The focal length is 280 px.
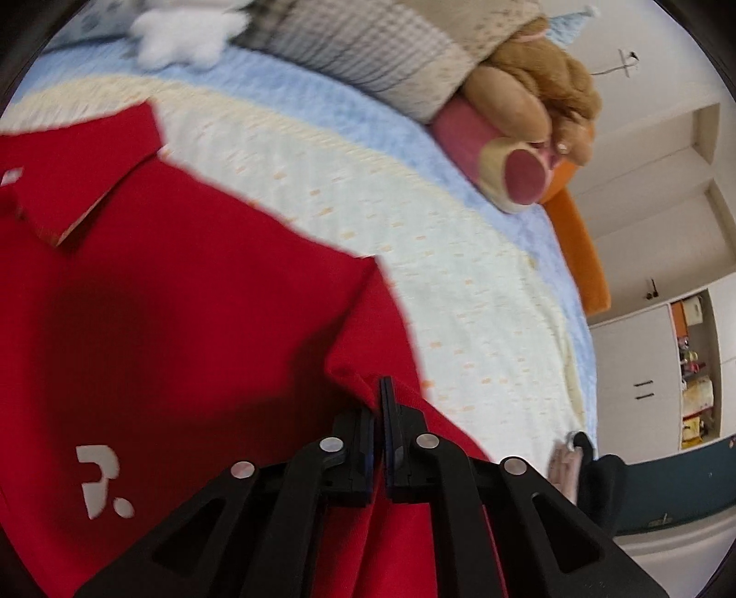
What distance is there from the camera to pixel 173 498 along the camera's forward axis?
0.260 ft

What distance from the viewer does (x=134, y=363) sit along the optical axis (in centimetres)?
9.2

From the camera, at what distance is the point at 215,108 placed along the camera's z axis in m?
0.158

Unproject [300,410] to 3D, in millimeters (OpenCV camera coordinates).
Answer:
(-35, 47, 135)

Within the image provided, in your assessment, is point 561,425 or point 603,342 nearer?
point 561,425

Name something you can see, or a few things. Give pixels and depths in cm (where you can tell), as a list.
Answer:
- white logo [96,497]
- white cupboard [644,368]
- large red shirt [184,322]: 11.1 cm
- cream bed cover [368,184]: 24.4 cm
- orange headboard [580,258]: 72.1 cm

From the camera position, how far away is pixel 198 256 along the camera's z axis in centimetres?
12.4

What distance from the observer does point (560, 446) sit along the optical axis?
359 millimetres

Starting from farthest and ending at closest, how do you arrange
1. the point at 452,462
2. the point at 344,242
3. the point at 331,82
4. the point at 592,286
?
the point at 592,286 > the point at 331,82 > the point at 344,242 > the point at 452,462

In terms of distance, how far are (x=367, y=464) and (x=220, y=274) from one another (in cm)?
11.5

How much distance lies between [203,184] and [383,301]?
14.3cm

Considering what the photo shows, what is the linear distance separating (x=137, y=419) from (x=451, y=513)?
0.125 metres

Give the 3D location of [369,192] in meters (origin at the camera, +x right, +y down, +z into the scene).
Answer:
(-0.002, -0.112, 0.240)

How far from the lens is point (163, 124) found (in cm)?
12.7

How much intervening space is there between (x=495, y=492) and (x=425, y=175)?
366 millimetres

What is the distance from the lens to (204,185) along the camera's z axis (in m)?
0.139

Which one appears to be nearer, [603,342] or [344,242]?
[344,242]

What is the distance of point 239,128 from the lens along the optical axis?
170 millimetres
